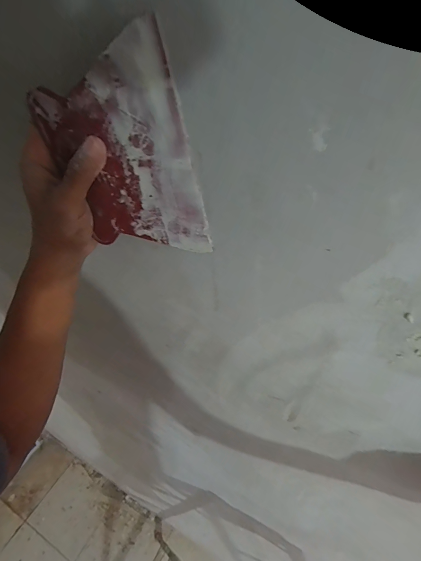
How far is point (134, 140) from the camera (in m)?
0.240
